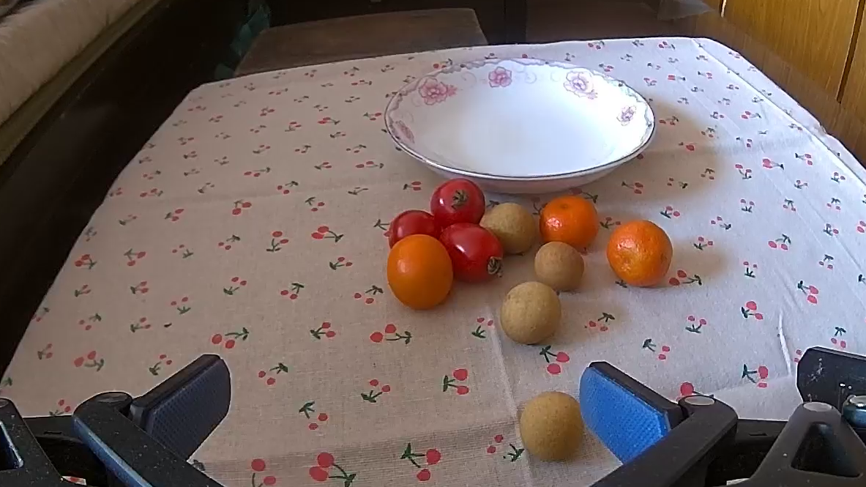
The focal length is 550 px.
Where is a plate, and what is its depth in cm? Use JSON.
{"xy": [630, 108], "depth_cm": 36.5}
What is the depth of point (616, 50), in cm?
51.2
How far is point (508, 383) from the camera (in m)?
0.233
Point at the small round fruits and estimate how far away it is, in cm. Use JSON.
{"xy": [529, 312], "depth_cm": 24.0}
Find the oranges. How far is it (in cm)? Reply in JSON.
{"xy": [421, 271], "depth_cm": 26.1}
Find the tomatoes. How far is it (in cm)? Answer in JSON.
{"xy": [460, 201], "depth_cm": 28.9}
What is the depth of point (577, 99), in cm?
40.9
